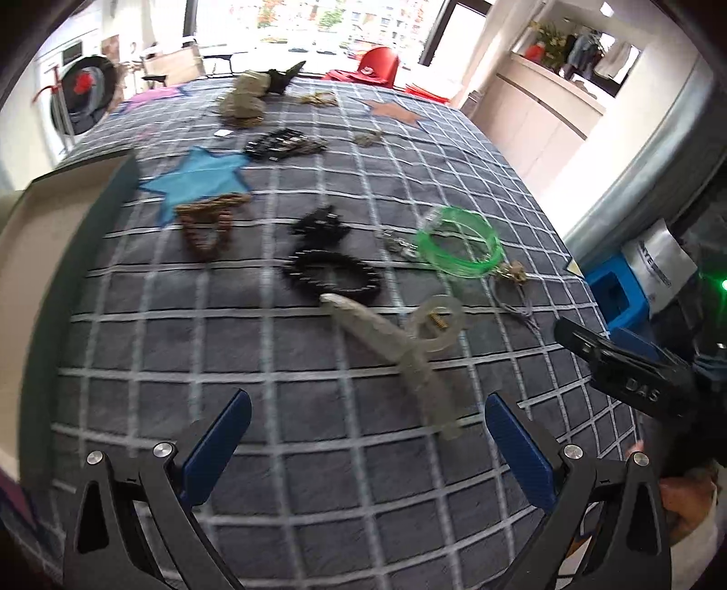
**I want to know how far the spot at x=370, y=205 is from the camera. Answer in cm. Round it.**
23

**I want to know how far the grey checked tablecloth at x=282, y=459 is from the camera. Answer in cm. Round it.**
12

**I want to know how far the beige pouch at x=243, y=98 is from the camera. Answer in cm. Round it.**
26

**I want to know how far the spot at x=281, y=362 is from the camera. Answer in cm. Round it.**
15

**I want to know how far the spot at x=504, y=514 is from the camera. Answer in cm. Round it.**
13

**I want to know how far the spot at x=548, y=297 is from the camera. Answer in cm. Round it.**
24

